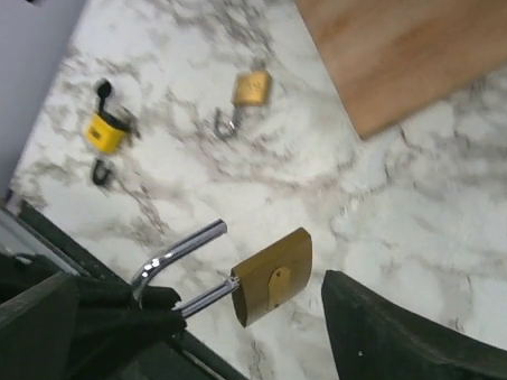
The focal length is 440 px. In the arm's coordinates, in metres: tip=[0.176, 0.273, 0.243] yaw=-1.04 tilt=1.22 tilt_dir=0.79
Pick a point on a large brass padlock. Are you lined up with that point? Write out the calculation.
Large brass padlock: at (272, 276)
Going straight down, the gripper lands at: (383, 317)
Offset right in the picture ≈ -0.028 m
Offset up in the picture ≈ 0.019 m
Picture right, in the arm's axes = (cos(yaw), sin(yaw)) = (cos(-1.04), sin(-1.04)) = (0.506, -0.862)
Picture up, in the arm's axes = (-sin(yaw), cos(yaw)) = (0.862, 0.506)
Move = offset right × picture right + offset up × picture up = -0.028 × (0.506, -0.862) + 0.019 × (0.862, 0.506) = (0.002, 0.034) m
New position = tip + move = (0.176, 0.273) + (0.002, 0.034) = (0.178, 0.307) m
Length of the move = √(0.002² + 0.034²) = 0.034 m
Lined up (within 0.02 m)? 0.034 ≥ 0.02, so no
